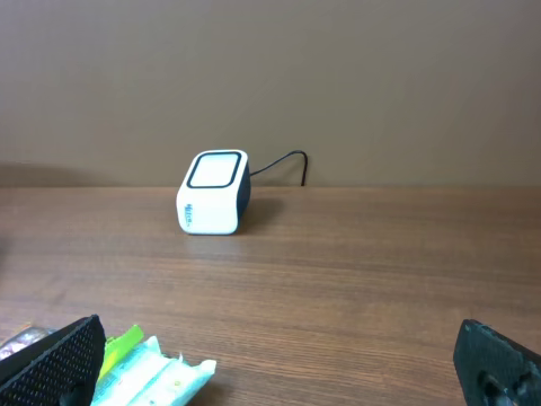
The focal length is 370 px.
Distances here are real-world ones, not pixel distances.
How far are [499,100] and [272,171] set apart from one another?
366mm

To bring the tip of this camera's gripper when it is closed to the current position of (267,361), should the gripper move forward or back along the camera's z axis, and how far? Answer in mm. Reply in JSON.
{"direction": "forward", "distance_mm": 220}

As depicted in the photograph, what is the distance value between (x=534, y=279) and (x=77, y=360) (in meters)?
0.428

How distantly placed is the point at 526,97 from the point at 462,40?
0.124 meters

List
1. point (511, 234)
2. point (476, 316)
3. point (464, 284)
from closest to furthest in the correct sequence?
point (476, 316) → point (464, 284) → point (511, 234)

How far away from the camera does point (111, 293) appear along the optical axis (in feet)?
1.399

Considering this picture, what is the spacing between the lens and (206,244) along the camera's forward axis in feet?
1.648

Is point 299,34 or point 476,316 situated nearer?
point 476,316

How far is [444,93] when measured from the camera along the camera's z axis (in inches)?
20.67

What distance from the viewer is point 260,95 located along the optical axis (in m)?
0.594

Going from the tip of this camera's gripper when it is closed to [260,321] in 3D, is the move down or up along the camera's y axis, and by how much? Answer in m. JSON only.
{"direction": "down", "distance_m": 0.082}

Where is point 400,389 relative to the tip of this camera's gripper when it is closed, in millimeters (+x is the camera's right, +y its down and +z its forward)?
(98, 108, 182)

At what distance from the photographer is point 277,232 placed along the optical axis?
0.510 meters

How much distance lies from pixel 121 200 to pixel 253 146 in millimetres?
264

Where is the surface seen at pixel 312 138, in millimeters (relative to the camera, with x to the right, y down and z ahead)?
(71, -107, 605)

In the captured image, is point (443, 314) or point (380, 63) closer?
point (443, 314)

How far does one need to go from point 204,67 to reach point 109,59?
17.3 centimetres

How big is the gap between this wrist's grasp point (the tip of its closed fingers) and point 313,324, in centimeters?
26.9

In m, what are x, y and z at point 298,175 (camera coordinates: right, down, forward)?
(0.049, -0.048, 0.642)

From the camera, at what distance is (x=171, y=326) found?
367mm

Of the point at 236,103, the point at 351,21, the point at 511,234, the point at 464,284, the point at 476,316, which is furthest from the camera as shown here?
the point at 236,103

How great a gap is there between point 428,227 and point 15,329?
19.62 inches

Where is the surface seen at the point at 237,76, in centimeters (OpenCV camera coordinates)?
(-5.3, -20.4, 58.8)

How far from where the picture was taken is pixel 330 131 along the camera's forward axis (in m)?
0.593

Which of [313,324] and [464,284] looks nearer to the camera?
[313,324]

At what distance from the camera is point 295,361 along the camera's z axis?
1.021 ft

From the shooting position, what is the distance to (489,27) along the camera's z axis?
1.556ft
